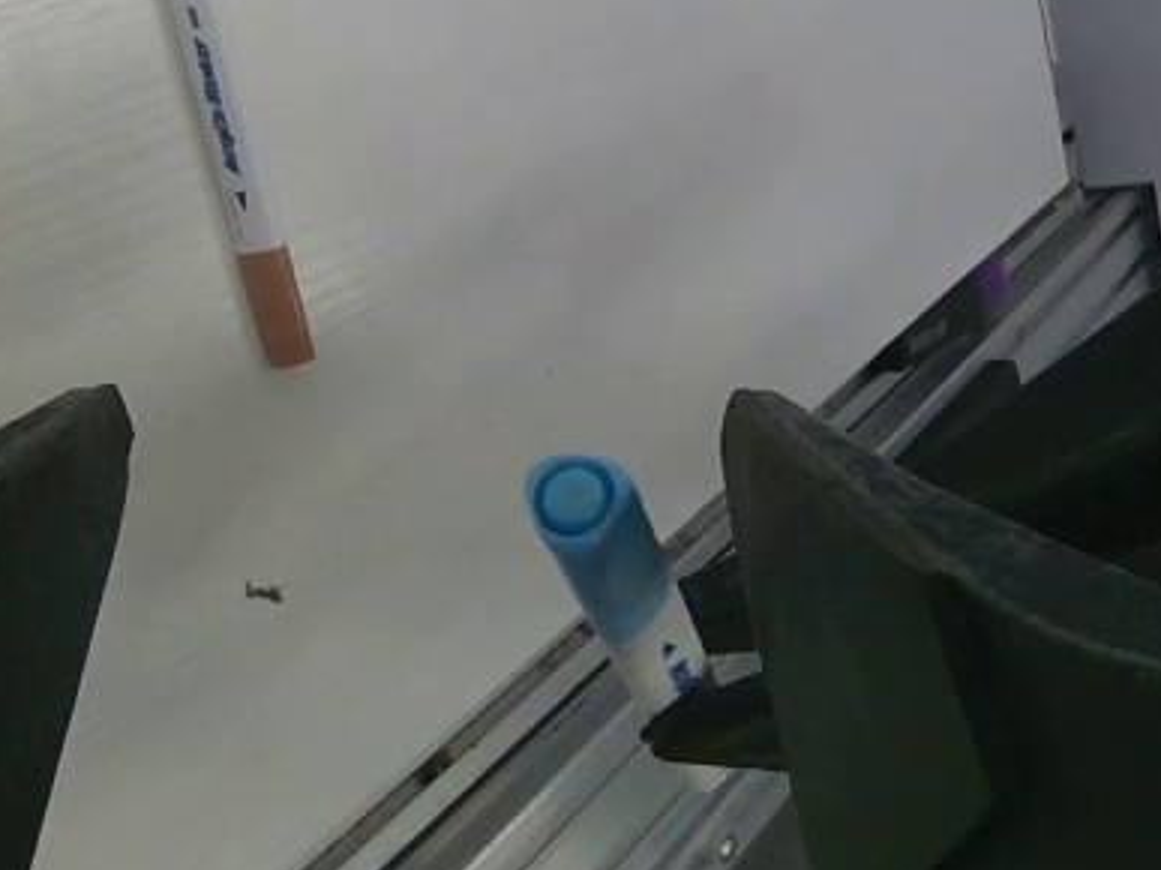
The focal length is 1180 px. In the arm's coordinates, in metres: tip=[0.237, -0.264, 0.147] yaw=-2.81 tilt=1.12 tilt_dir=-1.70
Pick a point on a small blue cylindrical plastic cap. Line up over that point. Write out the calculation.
Small blue cylindrical plastic cap: pixel (586, 502)
Going straight down, the gripper lands at: (14, 383)
Gap right in the image ≈ 0.003 m
Gap up in the image ≈ -0.010 m
Image right, in the arm's axes = (cos(yaw), sin(yaw)) = (cos(-2.81), sin(-2.81)) = (-0.946, -0.326)
Image up, in the arm's axes = (-sin(yaw), cos(yaw)) = (0.326, -0.946)
Move = gap right * image right + gap up * image up = 0.003 * (-0.946, -0.326) + (-0.010) * (0.326, -0.946) = (-0.006, 0.008) m
Goal = tip + move = (0.237, -0.264) + (-0.006, 0.008) = (0.231, -0.256) m
Distance to move = sqrt((-0.006)^2 + 0.008^2) = 0.010 m
Already lined up (within 0.02 m)? 0.010 < 0.02, so yes
